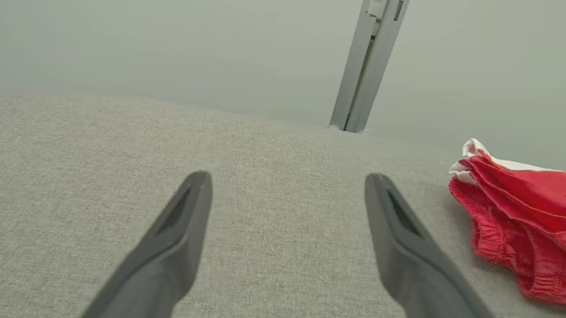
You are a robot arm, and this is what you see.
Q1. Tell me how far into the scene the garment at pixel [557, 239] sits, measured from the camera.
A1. 25.3 centimetres

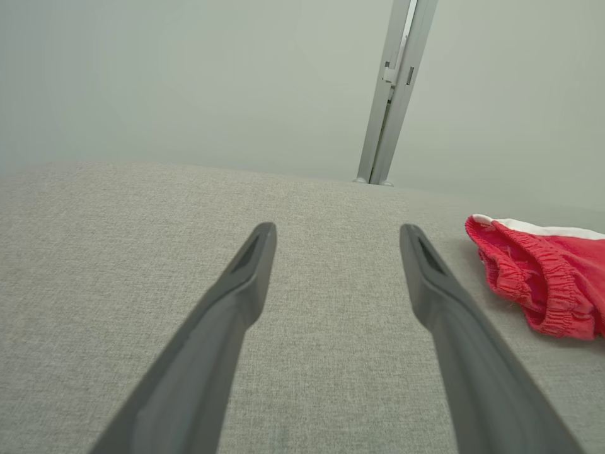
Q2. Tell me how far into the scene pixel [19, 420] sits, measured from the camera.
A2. 16.2 centimetres

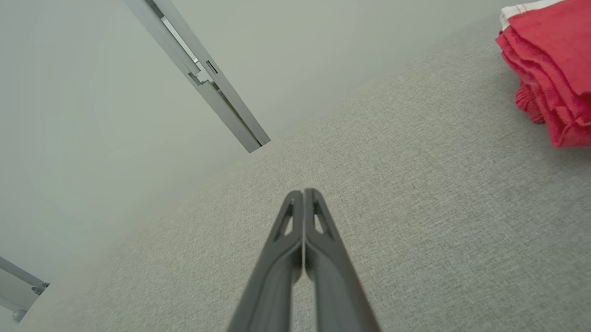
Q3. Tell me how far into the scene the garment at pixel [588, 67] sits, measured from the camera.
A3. 17.4 centimetres

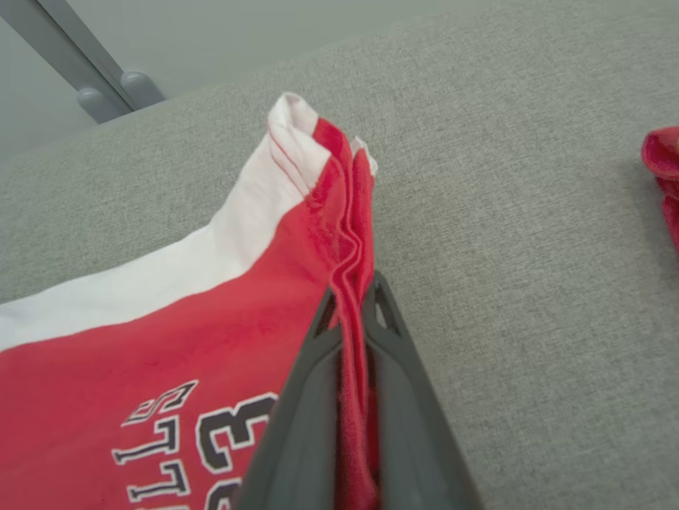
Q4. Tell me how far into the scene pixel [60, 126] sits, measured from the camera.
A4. 54.1 centimetres

